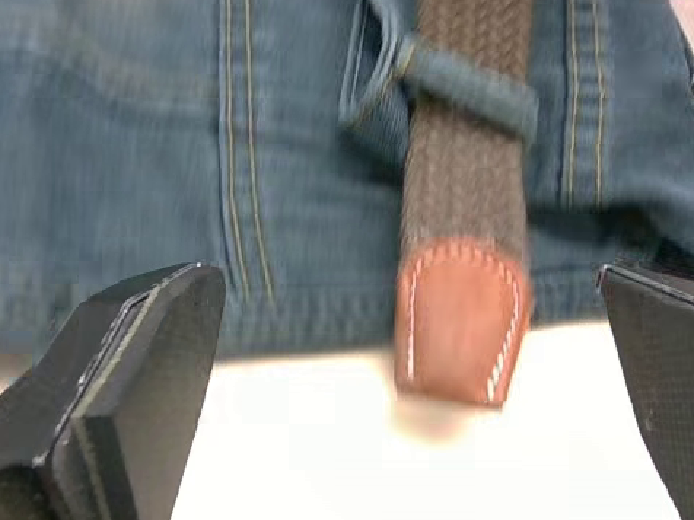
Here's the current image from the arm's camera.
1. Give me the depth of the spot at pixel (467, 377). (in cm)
About 13 centimeters.
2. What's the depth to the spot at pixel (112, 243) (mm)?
It's roughly 157 millimeters from the lens.
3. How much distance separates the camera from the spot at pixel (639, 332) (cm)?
It's about 8 centimeters away.
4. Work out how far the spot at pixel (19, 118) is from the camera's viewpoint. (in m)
Close to 0.15 meters.
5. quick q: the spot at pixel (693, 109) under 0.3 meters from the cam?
Yes
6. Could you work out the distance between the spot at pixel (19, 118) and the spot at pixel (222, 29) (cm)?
Around 6 centimeters, point to point.
